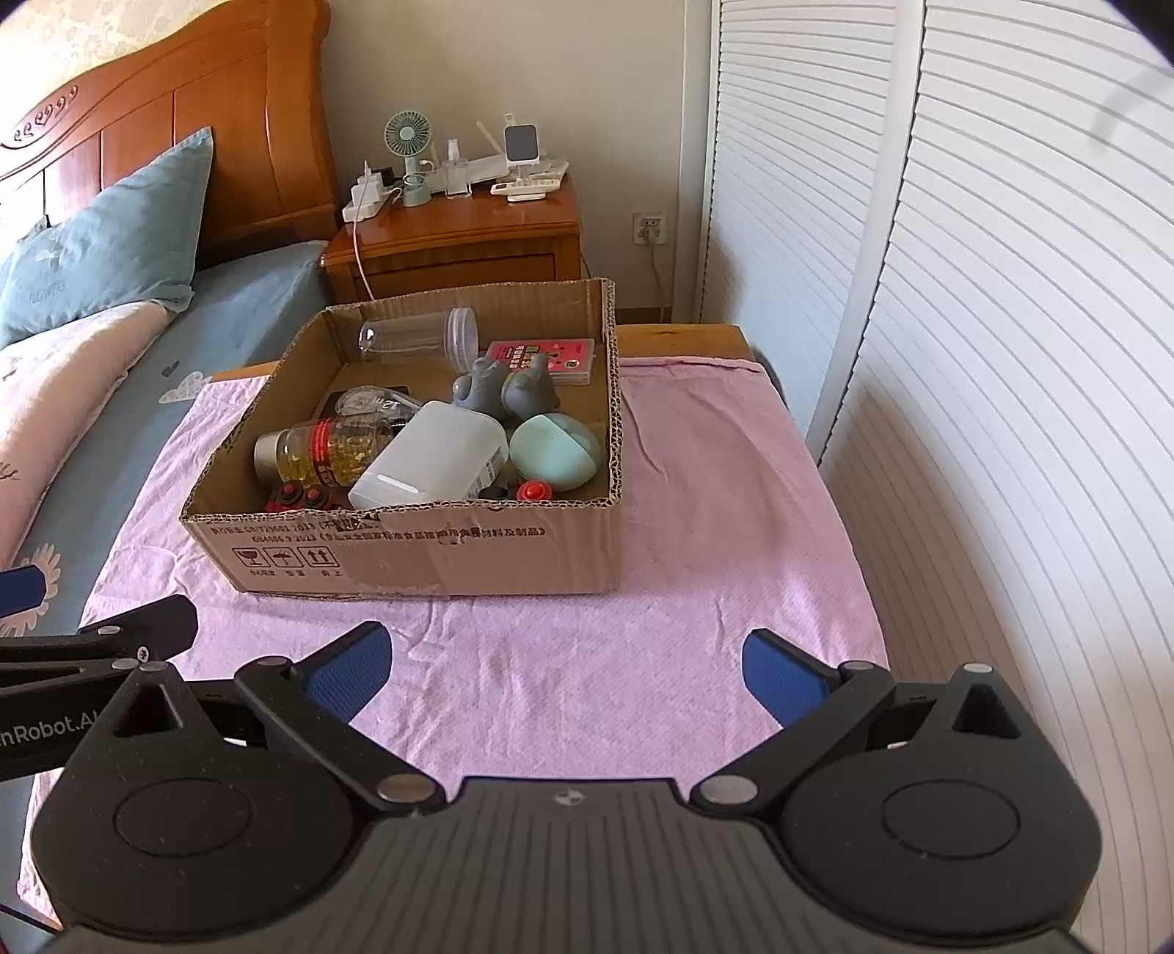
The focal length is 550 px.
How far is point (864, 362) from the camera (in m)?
0.560
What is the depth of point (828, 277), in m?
0.669
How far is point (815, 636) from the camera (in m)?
0.275
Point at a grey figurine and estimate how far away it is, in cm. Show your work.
Location: (527, 392)
Endpoints: (500, 396), (552, 380)
Apparent span = √((552 - 500)² + (396 - 380)²) = 54 px
Real span ≈ 3.6 cm
Depth = focal length × real span / apparent span = 550 × 3.6 / 54 = 36.7 cm
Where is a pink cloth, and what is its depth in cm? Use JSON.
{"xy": [735, 541], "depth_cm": 32.6}
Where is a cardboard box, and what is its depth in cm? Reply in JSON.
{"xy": [458, 548], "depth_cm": 26.8}
